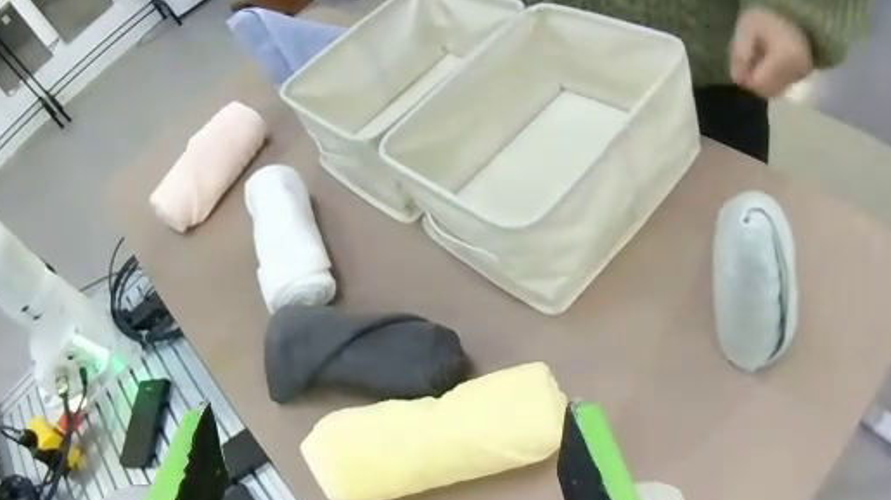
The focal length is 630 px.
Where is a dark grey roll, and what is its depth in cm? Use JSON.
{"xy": [390, 357], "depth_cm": 58.1}
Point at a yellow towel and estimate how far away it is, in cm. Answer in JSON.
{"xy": [390, 450], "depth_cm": 51.3}
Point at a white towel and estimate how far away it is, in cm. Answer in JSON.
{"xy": [294, 265], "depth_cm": 69.9}
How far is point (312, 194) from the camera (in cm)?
86.9
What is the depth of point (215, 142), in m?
0.936
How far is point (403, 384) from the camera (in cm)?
57.4
